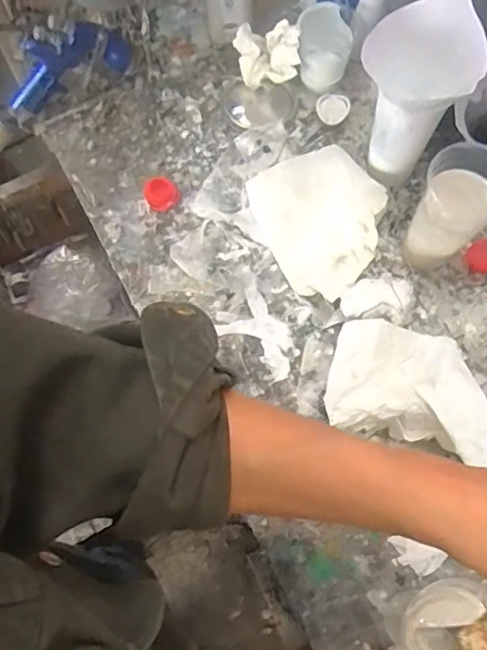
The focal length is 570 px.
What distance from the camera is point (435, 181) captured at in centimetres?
60.5

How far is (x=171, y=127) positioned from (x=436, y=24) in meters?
0.337

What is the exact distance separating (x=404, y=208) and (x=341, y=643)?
49.5 cm

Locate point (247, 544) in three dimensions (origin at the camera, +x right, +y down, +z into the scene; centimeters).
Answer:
(1.0, 53.6, 135.3)

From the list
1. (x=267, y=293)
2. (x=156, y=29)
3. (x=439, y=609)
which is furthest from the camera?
(x=156, y=29)

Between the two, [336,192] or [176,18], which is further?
[176,18]

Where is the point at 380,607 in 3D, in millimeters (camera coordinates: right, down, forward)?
(134, 278, 543)

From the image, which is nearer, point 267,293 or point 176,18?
point 267,293

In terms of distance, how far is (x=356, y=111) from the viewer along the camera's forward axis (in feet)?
2.528

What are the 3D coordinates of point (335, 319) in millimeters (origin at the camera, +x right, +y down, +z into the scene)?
(104, -5, 647)

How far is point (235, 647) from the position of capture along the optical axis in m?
1.253

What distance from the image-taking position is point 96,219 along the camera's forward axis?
28.34 inches

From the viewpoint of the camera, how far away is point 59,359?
10.17 inches

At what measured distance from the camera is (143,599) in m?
0.360

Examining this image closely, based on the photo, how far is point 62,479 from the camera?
282mm

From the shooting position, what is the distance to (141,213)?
0.711 meters

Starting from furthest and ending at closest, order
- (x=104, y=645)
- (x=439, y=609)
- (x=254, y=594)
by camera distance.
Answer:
(x=254, y=594)
(x=439, y=609)
(x=104, y=645)

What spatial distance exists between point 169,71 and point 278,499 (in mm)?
684

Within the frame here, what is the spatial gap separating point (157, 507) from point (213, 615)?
46.92 inches

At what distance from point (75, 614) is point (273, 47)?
2.271 feet

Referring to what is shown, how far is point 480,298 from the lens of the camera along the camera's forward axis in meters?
0.670

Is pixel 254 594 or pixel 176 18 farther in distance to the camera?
pixel 254 594

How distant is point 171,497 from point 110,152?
604mm
